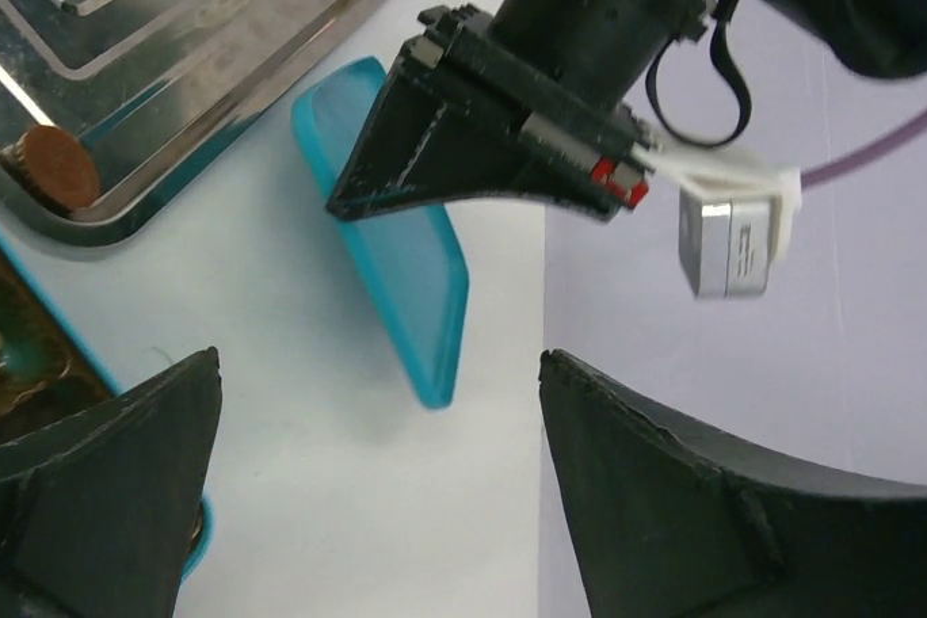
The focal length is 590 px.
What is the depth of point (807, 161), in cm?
47.9
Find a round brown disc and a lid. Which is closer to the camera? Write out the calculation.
Round brown disc: pixel (58, 167), depth ≈ 24.2 cm
Lid: pixel (405, 251), depth ≈ 34.2 cm
Compare the depths: 24.2 < 34.2
Answer: round brown disc
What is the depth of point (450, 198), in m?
0.24
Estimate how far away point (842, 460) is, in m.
0.44
